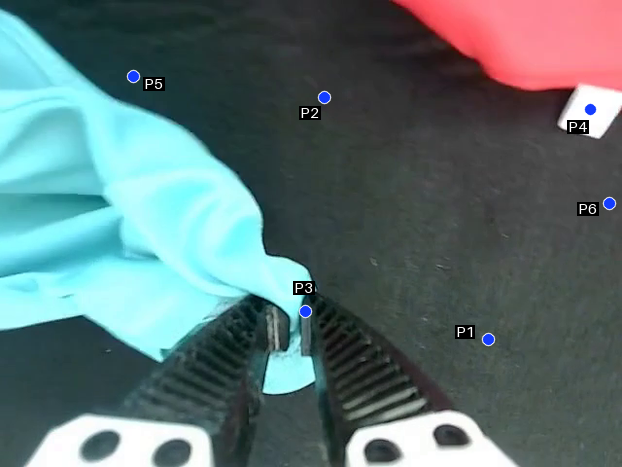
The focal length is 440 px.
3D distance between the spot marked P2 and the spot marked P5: 7 cm
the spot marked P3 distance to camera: 12 cm
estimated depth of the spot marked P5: 16 cm
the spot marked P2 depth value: 16 cm
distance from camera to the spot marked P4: 15 cm
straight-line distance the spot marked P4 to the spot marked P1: 10 cm
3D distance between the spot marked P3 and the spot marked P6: 13 cm
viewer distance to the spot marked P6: 17 cm
